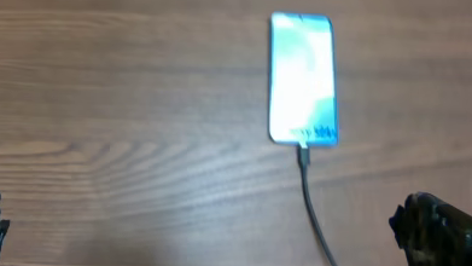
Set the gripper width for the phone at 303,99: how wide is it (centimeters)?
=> 7.4 cm
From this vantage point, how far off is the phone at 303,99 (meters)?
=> 0.448 m
